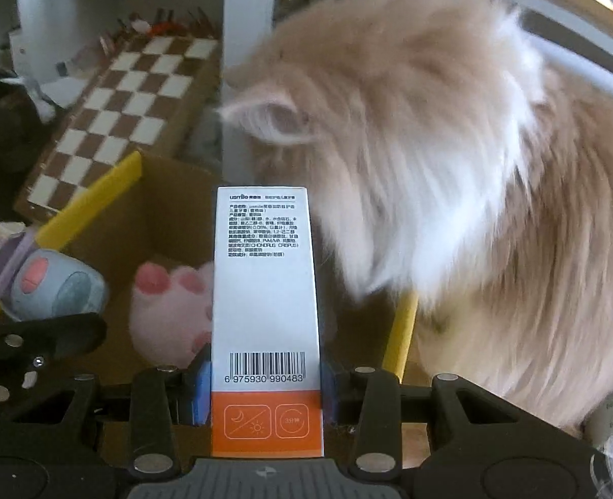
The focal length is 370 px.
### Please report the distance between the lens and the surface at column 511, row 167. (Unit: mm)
162 mm

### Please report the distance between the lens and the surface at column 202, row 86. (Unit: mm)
381 mm

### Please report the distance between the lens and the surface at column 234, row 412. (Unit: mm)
112 mm

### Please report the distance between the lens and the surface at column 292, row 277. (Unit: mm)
135 mm

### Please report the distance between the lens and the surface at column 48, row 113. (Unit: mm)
386 mm

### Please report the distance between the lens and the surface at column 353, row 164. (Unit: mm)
171 mm

